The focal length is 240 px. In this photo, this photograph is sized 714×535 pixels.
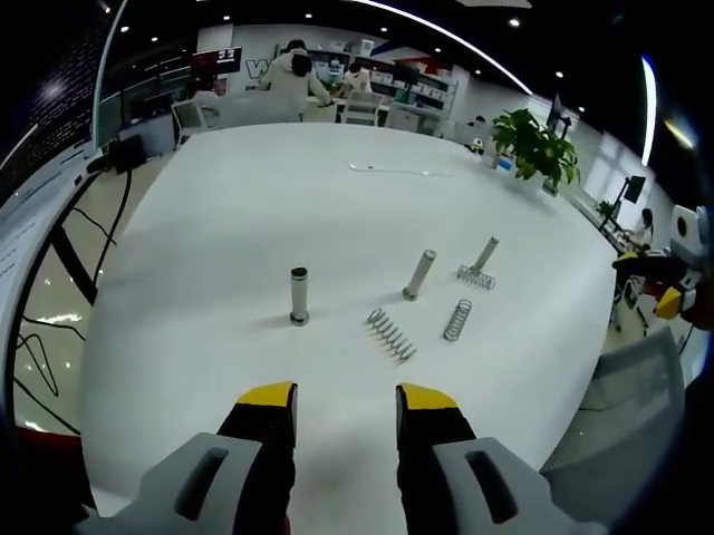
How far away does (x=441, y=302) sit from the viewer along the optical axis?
9.47 inches

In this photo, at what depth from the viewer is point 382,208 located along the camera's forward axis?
360mm

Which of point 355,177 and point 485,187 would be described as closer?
point 355,177

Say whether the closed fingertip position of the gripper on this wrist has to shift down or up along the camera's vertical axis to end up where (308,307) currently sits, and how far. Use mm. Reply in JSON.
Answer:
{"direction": "up", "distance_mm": 32}

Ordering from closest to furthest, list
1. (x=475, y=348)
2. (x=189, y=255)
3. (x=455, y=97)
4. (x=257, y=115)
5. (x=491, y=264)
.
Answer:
(x=475, y=348) < (x=189, y=255) < (x=491, y=264) < (x=257, y=115) < (x=455, y=97)

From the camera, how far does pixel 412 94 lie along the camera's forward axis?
313.1 cm

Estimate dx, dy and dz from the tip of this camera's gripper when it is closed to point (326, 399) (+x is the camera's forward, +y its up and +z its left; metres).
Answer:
(0.040, -0.031, 0.022)

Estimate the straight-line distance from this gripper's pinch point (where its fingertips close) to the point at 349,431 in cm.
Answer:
5.7

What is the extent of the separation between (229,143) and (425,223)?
62.2 cm

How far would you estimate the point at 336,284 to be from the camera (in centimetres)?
23.5

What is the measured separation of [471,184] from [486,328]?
51.9 centimetres

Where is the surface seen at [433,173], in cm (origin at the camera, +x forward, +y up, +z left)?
(56.4, 28.1, -22.0)

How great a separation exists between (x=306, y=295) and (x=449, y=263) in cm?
20.1

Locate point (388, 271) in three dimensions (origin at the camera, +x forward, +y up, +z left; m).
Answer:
(0.262, 0.007, -0.041)

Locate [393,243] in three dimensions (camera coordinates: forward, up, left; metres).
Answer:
(0.300, 0.044, -0.054)

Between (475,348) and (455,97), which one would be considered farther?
(455,97)

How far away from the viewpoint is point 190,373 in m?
0.144

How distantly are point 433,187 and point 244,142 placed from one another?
549mm

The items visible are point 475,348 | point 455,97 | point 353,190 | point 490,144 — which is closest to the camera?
point 475,348

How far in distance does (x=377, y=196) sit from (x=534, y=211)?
0.610 m

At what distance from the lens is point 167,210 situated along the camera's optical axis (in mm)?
288

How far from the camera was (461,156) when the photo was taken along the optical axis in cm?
87.7

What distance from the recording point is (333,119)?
7.766 feet

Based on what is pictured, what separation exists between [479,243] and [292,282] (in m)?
0.317

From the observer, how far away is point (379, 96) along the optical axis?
2.337 m

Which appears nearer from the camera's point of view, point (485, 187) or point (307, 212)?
point (307, 212)

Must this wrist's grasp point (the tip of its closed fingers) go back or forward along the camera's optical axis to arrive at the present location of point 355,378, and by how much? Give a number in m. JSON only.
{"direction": "forward", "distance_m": 0.056}
